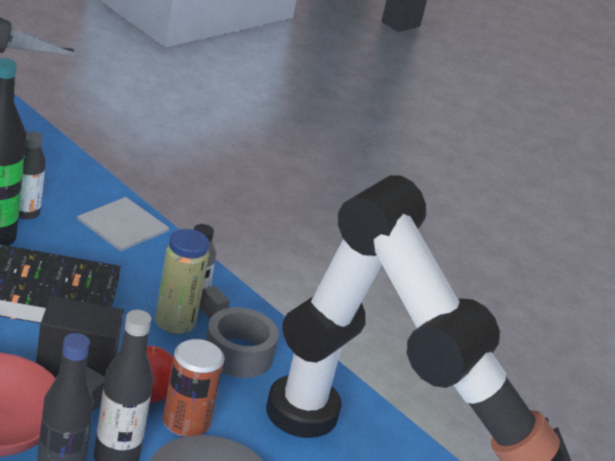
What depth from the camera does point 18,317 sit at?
2045 mm

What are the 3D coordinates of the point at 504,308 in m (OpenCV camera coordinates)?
(0.500, 0.198, 3.605)

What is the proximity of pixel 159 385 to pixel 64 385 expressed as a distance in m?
0.243

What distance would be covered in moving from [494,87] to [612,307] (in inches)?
45.60

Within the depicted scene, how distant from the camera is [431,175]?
13.416 ft

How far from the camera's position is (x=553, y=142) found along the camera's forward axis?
4.397 m

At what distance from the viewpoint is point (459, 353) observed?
5.306 ft

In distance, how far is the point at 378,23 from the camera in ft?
15.978

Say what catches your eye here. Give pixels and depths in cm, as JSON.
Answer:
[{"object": "box", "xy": [83, 322], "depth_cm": 192.4}]

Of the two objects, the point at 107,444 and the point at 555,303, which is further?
the point at 555,303

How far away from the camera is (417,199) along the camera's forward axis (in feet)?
5.813

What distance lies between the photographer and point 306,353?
1883 millimetres

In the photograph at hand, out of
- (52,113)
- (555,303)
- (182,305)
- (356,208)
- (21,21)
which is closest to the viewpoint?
(356,208)

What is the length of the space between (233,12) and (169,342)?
8.621 feet

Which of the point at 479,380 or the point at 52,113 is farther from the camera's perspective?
the point at 52,113

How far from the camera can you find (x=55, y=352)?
1930 mm

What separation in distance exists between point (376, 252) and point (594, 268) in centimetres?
220.9

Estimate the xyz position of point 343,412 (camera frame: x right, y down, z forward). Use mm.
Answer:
(51, 257, 2013)
